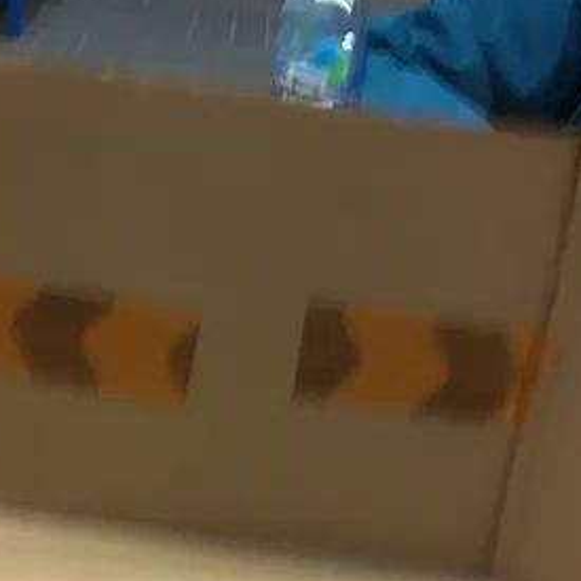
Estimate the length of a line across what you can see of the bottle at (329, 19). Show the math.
Real size ≈ 6.3 cm
Endpoints: (281, 11), (360, 25)
Size in pixels = √((360 − 281)² + (25 − 11)²) = 80 px
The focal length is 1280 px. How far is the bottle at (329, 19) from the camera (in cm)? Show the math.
Distance from the camera = focal length × real size / size in pixels = 1280 × 6.3 / 80 = 100.8 cm
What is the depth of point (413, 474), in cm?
61.2
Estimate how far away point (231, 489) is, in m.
0.625
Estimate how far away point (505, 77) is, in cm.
125.3
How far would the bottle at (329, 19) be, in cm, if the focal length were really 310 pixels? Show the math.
Distance from the camera = focal length × real size / size in pixels = 310 × 6.3 / 80 = 24.4 cm
